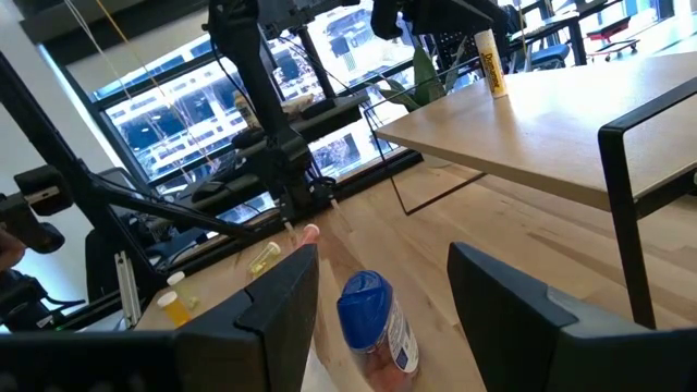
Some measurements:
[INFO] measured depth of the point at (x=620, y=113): 23.0 cm
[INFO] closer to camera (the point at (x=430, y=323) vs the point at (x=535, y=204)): the point at (x=430, y=323)
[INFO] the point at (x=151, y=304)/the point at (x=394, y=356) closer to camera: the point at (x=394, y=356)
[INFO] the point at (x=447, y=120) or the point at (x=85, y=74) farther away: the point at (x=85, y=74)
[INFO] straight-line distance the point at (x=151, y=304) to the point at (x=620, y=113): 74.7 cm
